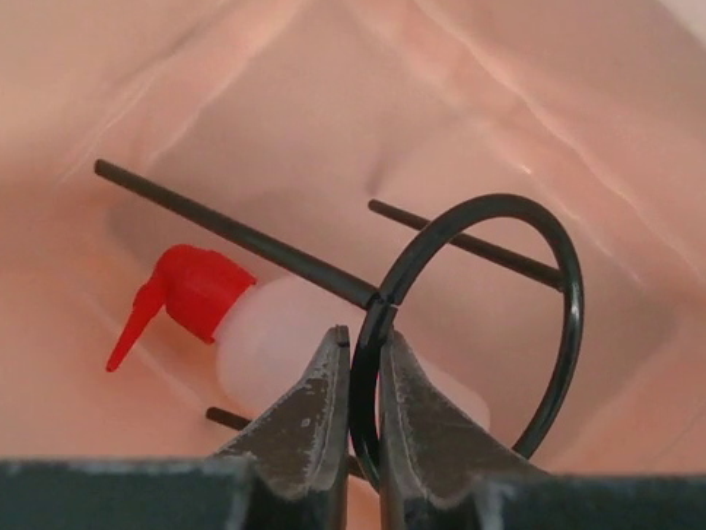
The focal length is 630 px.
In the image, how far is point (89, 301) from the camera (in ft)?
0.839

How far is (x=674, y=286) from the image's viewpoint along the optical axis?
0.273 m

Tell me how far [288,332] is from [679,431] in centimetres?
17.3

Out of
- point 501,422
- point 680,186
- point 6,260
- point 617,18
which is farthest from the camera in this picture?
point 501,422

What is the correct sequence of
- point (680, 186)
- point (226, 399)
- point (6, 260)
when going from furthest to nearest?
point (226, 399) → point (6, 260) → point (680, 186)

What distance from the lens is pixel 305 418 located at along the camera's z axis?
0.091 metres

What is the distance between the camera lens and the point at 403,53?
0.929 feet

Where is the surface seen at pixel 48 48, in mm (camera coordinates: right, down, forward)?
(-91, -65, 190)

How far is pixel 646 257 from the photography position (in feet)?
0.893

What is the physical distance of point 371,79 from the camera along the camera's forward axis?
286 mm

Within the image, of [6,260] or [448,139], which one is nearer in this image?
[6,260]

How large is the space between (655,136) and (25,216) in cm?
22.7

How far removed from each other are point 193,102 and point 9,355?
0.137 m

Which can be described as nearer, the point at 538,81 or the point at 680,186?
the point at 680,186

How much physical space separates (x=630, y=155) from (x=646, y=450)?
13.8cm

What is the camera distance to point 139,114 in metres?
0.261

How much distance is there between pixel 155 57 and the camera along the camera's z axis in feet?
0.792

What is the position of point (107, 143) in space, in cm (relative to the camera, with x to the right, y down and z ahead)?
(-10.0, -4.9, 25.9)

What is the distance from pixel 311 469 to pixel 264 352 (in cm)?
16.8

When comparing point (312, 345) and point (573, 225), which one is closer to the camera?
point (312, 345)

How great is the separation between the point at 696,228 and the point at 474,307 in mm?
101

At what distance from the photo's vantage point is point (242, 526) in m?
0.032

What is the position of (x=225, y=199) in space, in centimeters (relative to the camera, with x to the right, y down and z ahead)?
(-5.8, -3.0, 29.1)
